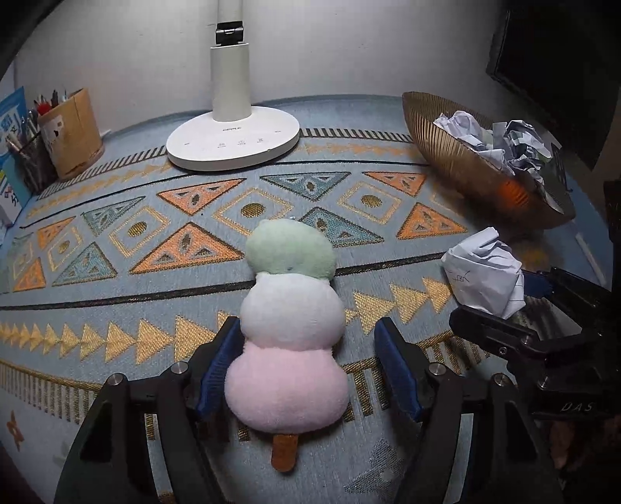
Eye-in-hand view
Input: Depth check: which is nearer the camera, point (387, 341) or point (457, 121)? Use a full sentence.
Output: Checking point (387, 341) against point (457, 121), the one with less depth is point (387, 341).
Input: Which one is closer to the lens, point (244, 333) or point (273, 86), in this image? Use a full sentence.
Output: In this photo, of point (244, 333) and point (273, 86), the one closer to the camera is point (244, 333).
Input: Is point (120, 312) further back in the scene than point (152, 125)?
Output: Nope
